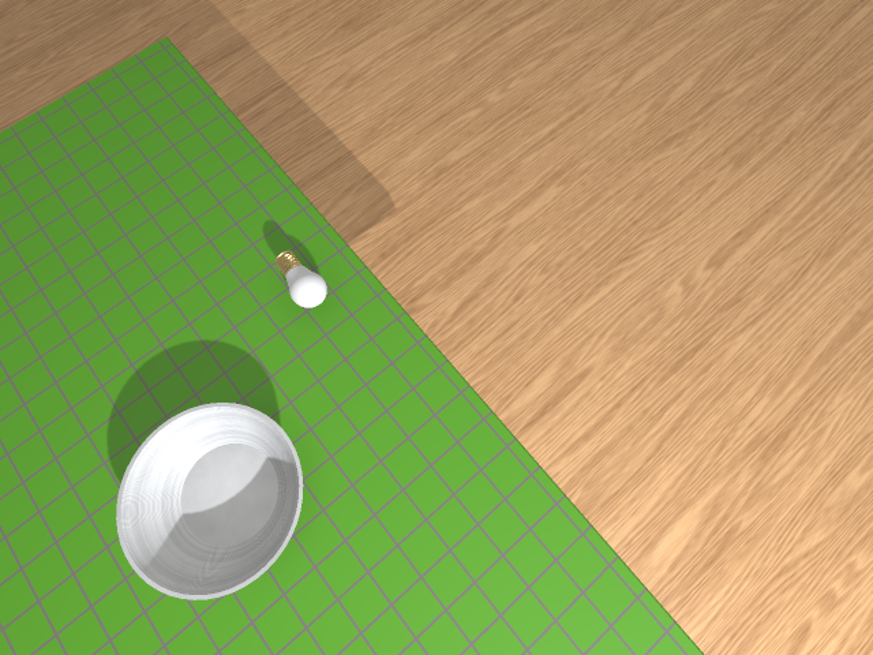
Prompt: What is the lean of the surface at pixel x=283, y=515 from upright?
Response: approx. 41°

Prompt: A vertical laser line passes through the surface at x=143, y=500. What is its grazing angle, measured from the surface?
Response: approx. 39°

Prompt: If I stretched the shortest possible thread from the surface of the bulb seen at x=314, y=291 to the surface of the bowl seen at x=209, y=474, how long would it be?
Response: approx. 13.0 cm

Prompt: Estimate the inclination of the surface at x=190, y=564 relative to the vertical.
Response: approx. 41°

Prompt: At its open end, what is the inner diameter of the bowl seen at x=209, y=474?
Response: approx. 17.7 cm

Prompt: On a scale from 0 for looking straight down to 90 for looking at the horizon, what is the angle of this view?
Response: approx. 17°

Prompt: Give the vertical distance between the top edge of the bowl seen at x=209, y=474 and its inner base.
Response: approx. 4.5 cm

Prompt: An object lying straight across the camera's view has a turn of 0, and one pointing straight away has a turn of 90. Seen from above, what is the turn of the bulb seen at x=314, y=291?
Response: approx. 51°

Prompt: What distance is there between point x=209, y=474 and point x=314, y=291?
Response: approx. 23.3 cm

